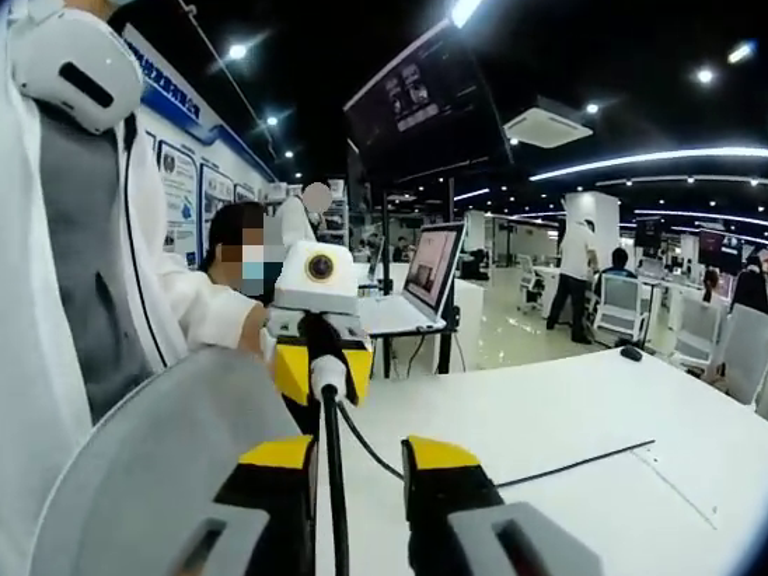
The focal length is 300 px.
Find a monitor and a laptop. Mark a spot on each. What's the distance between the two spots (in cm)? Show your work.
Monitor: at (430, 271), depth ≈ 77.4 cm
Laptop: at (412, 310), depth ≈ 80.2 cm
Offset in the image plane ≈ 11.5 cm
Depth offset = 80.2 − 77.4 = 2.8 cm
Total distance = √(offset in the image plane² + depth offset²) = √(11.5² + 2.8²) = 11.8 cm
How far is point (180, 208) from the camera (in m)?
2.001
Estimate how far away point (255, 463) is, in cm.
8.3
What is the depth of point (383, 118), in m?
0.710
